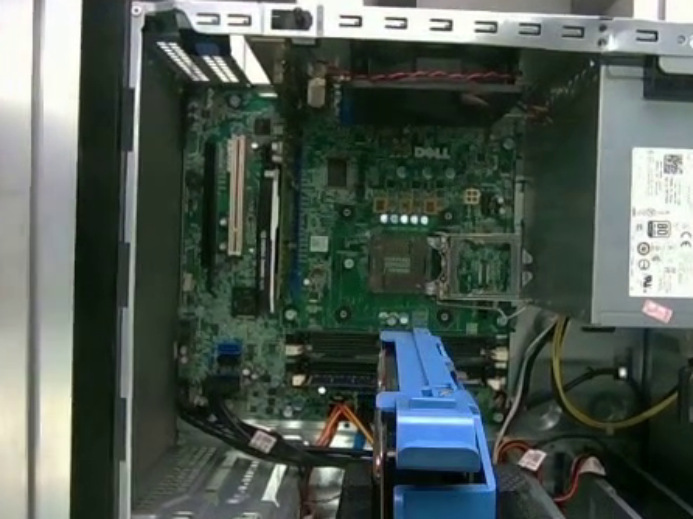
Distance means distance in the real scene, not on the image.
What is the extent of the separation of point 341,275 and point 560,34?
230 mm

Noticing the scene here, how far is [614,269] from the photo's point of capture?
1.024 feet

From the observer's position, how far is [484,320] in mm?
454

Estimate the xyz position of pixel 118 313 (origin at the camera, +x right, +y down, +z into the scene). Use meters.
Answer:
(-0.111, 0.026, 0.308)

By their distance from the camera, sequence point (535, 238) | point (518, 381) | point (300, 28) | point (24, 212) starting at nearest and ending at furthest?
1. point (300, 28)
2. point (535, 238)
3. point (518, 381)
4. point (24, 212)

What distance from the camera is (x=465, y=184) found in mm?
453

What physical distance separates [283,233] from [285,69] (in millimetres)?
104

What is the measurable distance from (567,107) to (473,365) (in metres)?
0.194

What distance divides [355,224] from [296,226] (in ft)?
0.143

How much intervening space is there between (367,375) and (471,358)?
78 millimetres

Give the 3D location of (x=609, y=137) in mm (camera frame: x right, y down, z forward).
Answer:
(137, -64, 312)

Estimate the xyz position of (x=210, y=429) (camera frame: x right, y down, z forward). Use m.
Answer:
(-0.089, 0.112, 0.412)

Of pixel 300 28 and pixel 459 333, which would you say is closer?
pixel 300 28

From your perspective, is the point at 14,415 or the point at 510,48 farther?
the point at 14,415

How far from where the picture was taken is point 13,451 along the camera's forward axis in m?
0.488

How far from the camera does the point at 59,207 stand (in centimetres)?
48.5

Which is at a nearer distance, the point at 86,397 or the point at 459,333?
the point at 86,397

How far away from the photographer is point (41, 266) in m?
0.486

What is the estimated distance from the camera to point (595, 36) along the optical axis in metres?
0.298

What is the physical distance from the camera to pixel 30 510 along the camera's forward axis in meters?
0.489

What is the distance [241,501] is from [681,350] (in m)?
0.286

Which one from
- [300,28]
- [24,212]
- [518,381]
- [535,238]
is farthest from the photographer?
[24,212]

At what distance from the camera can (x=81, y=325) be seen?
0.304 m
